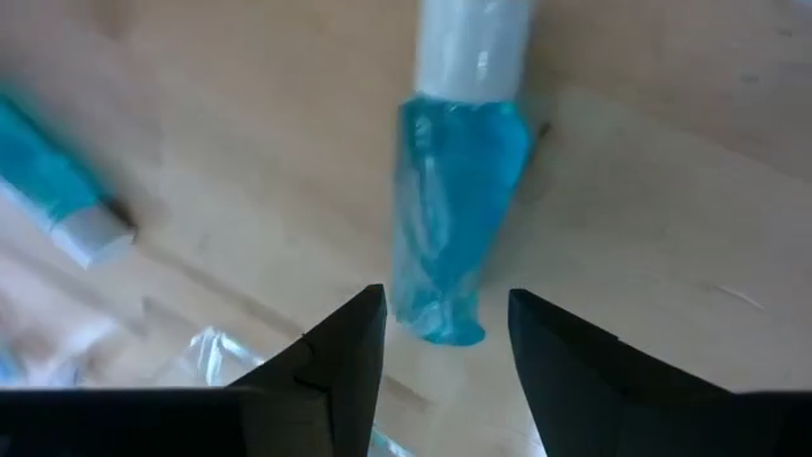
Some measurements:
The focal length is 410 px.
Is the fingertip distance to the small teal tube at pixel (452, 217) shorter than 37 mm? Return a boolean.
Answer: true
